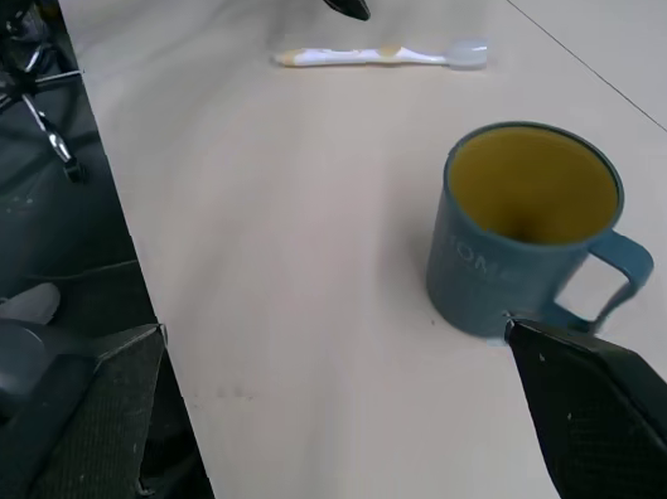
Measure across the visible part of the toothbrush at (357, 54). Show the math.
Real size ≈ 18.4 cm
Edges: (276, 54), (486, 54)
Size in pixels = 486 − 276 = 210 px
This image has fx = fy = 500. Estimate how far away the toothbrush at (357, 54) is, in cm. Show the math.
Distance = focal length × real size ÷ size in pixels = 500 × 18.4 ÷ 210 = 43.8 cm
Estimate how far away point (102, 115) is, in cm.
41.9
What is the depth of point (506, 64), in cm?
43.3
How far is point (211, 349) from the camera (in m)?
0.30
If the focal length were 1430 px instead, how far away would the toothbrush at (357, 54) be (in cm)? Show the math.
Distance = focal length × real size ÷ size in pixels = 1430 × 18.4 ÷ 210 = 125.3 cm
